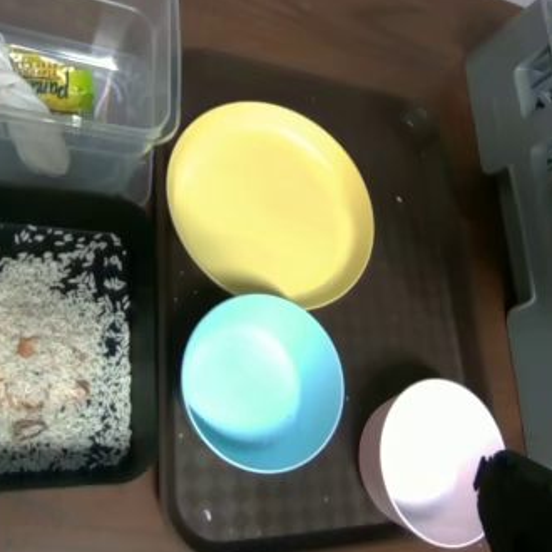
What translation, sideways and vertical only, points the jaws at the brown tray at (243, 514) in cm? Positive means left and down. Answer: [-0.9, 23.4]
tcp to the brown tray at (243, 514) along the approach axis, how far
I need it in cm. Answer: 20.1
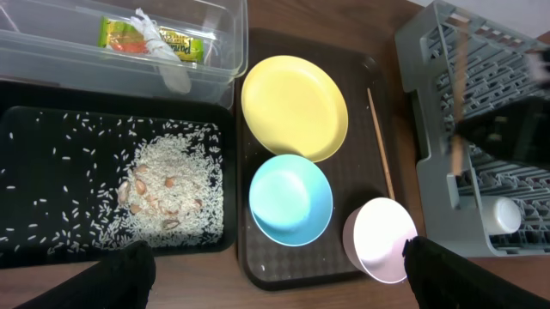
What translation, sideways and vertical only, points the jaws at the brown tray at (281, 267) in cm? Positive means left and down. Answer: [-0.6, 23.2]
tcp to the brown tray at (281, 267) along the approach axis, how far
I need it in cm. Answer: 20.2
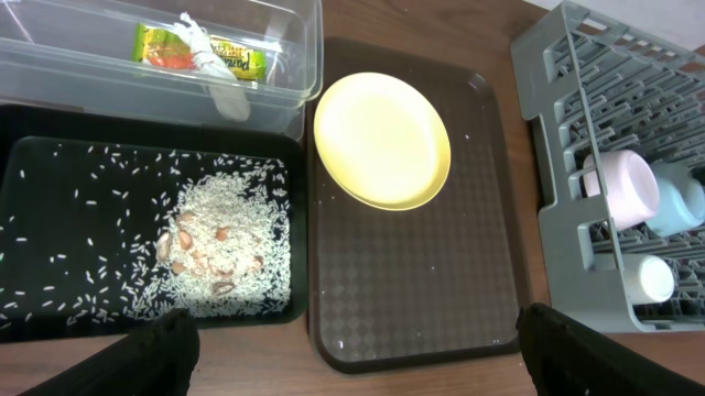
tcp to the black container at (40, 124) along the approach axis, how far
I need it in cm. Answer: 23.6
